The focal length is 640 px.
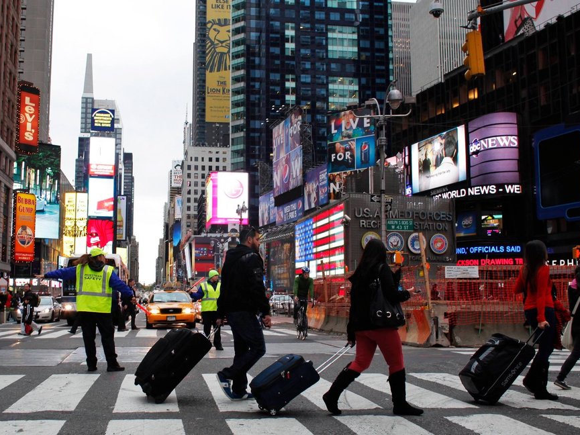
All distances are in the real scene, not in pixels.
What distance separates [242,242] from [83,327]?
11.1 feet

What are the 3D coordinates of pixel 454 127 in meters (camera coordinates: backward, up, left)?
(-67.53, 9.52, -17.38)

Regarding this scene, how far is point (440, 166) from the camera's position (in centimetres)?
6292

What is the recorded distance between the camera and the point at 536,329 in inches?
279

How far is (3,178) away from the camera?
60.9 m

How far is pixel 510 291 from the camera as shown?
15.3 metres

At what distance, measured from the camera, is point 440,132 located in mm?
70607

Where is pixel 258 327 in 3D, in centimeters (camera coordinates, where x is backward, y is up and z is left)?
(-689, -118, 33)

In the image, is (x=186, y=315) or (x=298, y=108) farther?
(x=298, y=108)

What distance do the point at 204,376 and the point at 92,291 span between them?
2.01 m

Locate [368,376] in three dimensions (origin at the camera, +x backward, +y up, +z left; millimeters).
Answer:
(-8796, -2184, -1081)

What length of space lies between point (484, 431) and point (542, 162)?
53392 millimetres

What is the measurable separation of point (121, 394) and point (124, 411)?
3.44ft

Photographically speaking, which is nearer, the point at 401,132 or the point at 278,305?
the point at 278,305

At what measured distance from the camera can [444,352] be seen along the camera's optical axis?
43.1ft

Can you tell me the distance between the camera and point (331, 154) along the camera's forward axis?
211ft

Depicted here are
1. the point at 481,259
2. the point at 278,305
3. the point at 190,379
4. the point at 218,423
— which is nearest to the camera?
the point at 218,423

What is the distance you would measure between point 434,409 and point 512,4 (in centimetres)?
715

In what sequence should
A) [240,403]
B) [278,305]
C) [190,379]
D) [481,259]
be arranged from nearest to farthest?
[240,403] → [190,379] → [278,305] → [481,259]

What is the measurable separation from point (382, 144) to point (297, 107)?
5640cm

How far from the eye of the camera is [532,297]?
713 cm

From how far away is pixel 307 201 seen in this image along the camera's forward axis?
76.6 metres

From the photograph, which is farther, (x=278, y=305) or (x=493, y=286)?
(x=278, y=305)
